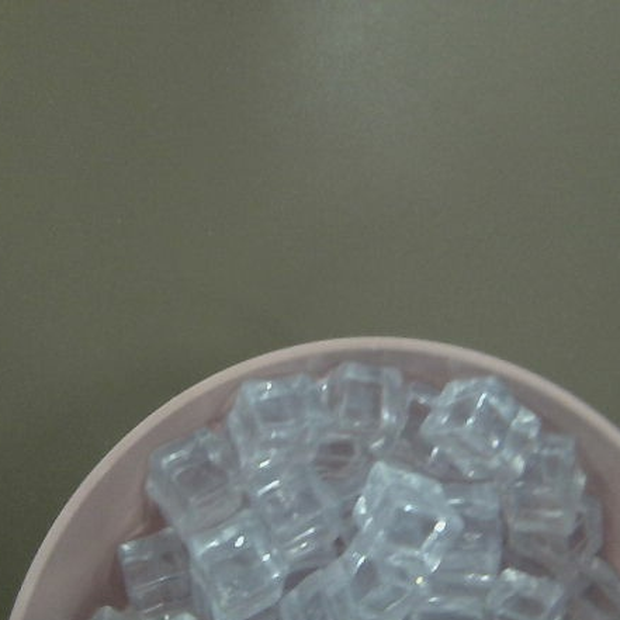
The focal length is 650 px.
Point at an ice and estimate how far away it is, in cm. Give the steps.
Location: (239, 570)
Edge pixels: (217, 526), (259, 611)
Size in pixels = √((259 − 217)² + (611 − 526)²) = 95 px
Physical size ≈ 2.9 cm
Depth = focal length × physical size ÷ size in pixels = 650 × 2.9 ÷ 95 = 19.8 cm
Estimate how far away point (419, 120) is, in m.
0.308
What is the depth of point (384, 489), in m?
0.195
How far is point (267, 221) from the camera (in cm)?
30.1
